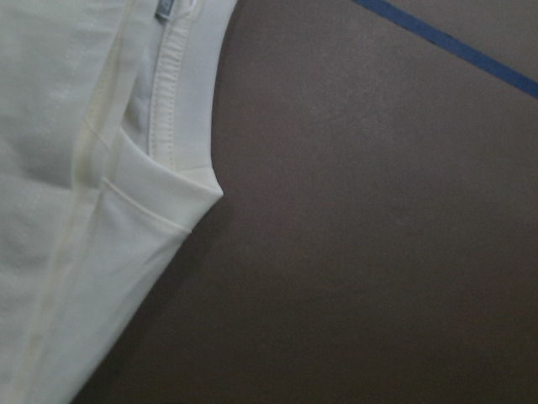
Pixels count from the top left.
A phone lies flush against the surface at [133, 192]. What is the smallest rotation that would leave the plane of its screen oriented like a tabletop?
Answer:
approximately 2 degrees
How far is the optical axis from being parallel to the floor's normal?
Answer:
approximately 16 degrees
